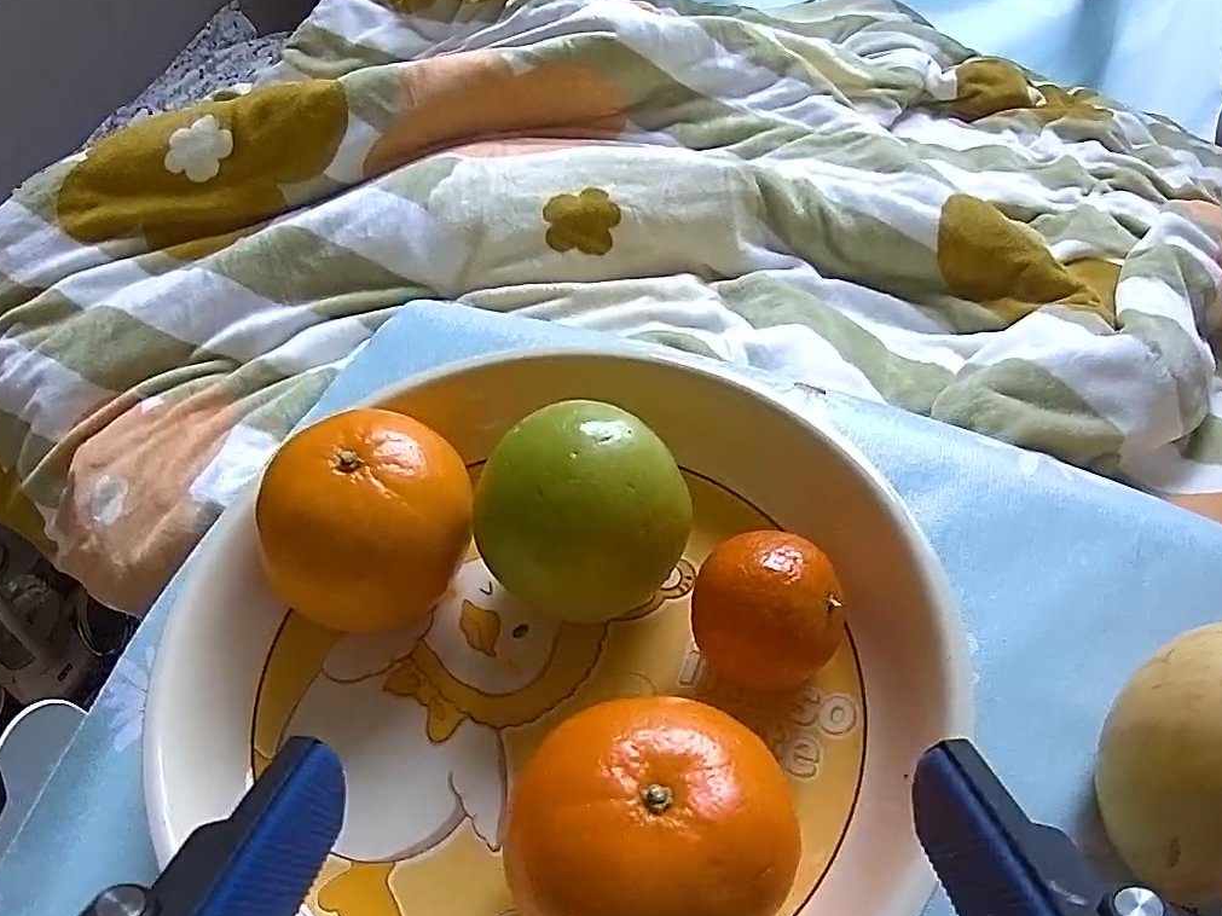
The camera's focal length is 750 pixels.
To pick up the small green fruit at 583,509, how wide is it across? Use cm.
5.0 cm.
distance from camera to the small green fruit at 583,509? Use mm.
163 mm.
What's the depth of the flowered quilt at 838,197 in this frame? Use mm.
558 mm.
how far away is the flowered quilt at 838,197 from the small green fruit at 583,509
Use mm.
524 mm.
